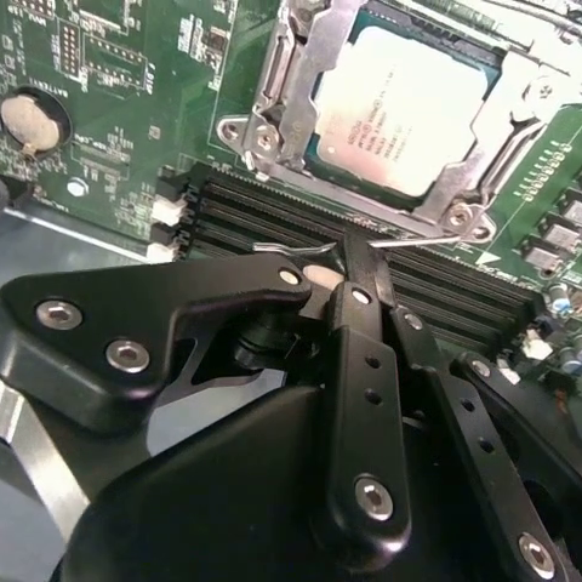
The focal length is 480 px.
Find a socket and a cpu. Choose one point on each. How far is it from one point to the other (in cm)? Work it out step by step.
Socket: at (286, 85), depth ≈ 14.4 cm
Cpu: at (404, 109), depth ≈ 14.2 cm
Offset across the image ≈ 3.6 cm
Depth offset = 14.4 - 14.2 = 0.2 cm
Straight-line distance = √(offset across the image² + depth offset²) = √(3.6² + 0.2²) = 3.6 cm
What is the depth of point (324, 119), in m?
0.148
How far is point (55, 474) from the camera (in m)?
0.064
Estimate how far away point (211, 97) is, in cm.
15.6
